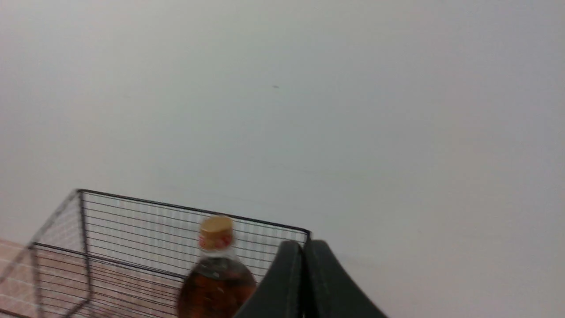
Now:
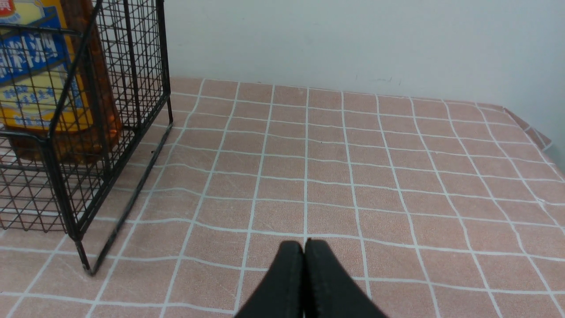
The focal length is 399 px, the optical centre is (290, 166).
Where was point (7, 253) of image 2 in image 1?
out of view
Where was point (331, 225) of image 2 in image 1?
out of view
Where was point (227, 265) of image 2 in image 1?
out of view
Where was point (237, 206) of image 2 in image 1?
out of view
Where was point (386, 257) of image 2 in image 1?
out of view
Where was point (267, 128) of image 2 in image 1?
out of view
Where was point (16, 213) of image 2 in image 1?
out of view
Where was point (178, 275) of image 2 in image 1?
out of view
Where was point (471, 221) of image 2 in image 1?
out of view
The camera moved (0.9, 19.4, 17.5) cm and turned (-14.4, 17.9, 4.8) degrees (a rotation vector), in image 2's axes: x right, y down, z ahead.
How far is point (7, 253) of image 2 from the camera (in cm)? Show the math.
Match in image 1: out of view, so can't triangulate
Estimated depth ≈ 31.1 cm
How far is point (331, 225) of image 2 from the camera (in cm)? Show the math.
Match in image 1: out of view, so can't triangulate
Estimated depth ≈ 36.7 cm
